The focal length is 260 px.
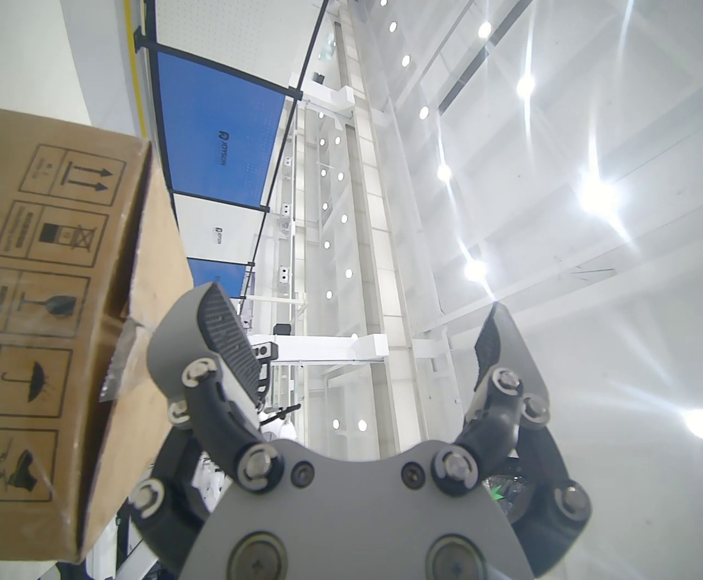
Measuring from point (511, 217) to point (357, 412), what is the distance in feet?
16.373

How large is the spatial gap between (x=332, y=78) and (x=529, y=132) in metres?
6.297

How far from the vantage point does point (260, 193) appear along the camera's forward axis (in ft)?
9.529

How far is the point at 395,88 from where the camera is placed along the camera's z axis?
615.6cm

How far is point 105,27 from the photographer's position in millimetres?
1222

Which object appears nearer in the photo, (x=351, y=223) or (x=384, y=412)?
(x=384, y=412)

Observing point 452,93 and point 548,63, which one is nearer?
point 548,63

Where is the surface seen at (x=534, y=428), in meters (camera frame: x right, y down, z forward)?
(0.051, 0.040, 0.073)

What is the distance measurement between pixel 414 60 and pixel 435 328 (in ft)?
18.777

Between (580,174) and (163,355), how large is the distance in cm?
453.3

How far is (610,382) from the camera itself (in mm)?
2899

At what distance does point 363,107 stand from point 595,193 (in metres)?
5.874

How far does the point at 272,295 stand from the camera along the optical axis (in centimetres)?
691.7

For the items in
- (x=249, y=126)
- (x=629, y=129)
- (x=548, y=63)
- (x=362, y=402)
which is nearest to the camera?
(x=249, y=126)

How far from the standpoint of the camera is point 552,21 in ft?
10.614

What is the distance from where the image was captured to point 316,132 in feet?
28.435

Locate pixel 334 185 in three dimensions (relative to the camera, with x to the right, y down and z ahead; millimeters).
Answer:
(-705, -3071, 7673)

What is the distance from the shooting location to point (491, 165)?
425.8 centimetres

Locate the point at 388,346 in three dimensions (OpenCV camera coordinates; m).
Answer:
(0.622, 1.162, 5.469)

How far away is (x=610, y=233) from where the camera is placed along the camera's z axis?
2.968m

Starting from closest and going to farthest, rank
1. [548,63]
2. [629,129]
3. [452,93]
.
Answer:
[629,129] < [548,63] < [452,93]

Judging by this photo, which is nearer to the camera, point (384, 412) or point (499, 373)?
point (499, 373)

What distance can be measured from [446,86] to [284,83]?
4.310 metres
